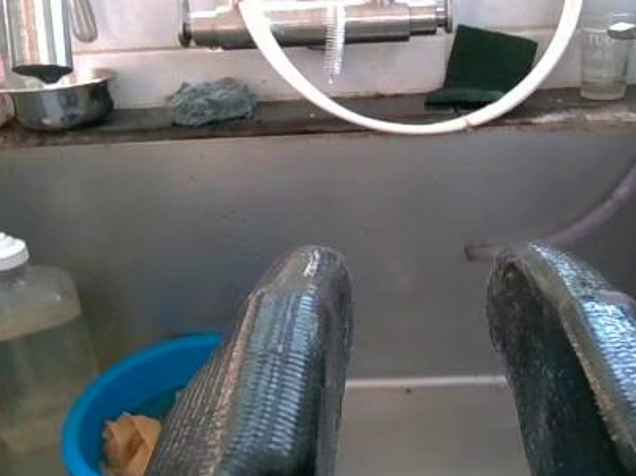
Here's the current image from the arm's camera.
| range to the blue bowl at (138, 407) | 20 in |
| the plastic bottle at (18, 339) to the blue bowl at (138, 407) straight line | 4 in |
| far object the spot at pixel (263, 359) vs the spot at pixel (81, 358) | the spot at pixel (81, 358) |
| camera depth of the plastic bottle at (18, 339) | 19 in |
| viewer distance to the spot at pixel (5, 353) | 19 in |
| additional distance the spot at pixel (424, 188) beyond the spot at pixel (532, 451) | 15 in |
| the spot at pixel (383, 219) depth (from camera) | 19 in |
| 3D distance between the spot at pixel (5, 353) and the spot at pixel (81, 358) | 2 in |
